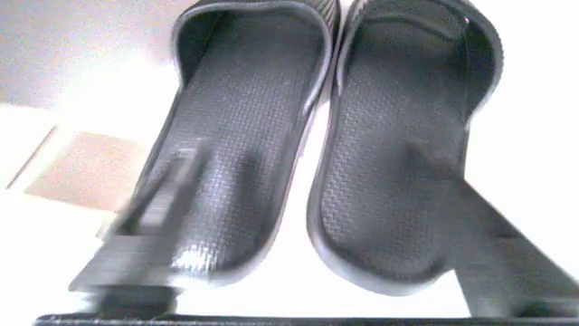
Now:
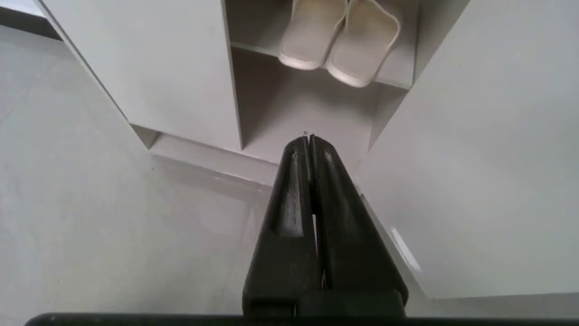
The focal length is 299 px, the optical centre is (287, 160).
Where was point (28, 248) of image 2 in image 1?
out of view
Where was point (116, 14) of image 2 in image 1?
out of view
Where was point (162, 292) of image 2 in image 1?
out of view
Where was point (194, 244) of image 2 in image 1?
out of view
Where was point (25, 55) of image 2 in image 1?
out of view
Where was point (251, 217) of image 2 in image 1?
out of view
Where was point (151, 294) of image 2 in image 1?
out of view
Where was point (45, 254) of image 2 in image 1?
out of view
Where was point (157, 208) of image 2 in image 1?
out of view
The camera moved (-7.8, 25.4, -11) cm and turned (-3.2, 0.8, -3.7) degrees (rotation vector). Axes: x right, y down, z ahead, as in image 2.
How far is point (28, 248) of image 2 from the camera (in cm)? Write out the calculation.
Match in image 1: out of view, so can't triangulate
Depth by eye ≈ 71.6 cm
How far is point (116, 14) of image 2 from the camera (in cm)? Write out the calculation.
Match in image 1: out of view, so can't triangulate
Depth by eye ≈ 41.7 cm
